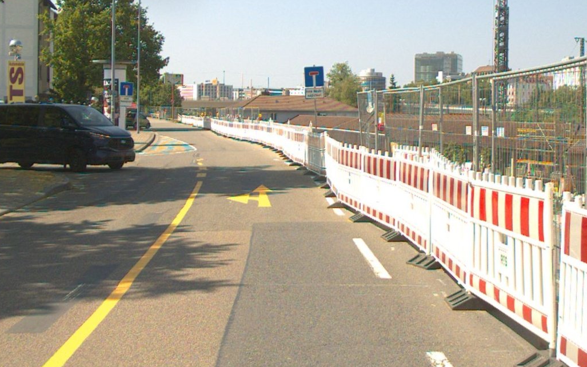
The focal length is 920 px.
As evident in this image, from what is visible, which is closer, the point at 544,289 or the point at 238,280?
the point at 544,289

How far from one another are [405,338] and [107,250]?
5647 millimetres

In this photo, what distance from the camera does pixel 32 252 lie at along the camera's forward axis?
11354 mm

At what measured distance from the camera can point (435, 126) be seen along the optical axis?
12493mm

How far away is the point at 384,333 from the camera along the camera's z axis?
685 cm

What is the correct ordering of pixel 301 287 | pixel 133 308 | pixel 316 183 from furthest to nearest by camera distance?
pixel 316 183 > pixel 301 287 > pixel 133 308

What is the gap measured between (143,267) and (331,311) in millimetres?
3069

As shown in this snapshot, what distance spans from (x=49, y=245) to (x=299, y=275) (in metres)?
4.10

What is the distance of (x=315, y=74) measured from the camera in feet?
92.9

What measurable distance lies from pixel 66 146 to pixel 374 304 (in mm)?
20744

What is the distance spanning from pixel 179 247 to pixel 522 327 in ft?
18.2

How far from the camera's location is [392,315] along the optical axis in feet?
24.5

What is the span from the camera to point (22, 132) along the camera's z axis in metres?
27.8

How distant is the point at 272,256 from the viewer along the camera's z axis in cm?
1065

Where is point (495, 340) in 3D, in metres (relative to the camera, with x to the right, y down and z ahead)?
(1.46, 1.09, 6.71)

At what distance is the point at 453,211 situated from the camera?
8986 millimetres

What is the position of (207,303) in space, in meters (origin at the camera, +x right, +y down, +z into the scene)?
(-0.73, 0.96, 7.88)

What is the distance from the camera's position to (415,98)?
14074 millimetres

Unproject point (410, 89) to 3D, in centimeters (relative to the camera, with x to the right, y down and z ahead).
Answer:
(180, -137, 1405)

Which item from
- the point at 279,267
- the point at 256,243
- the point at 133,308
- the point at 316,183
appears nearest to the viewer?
the point at 133,308

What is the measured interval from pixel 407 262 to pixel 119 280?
3.24m

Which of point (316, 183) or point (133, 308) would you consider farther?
point (316, 183)

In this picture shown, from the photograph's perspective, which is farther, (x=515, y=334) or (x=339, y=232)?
(x=339, y=232)
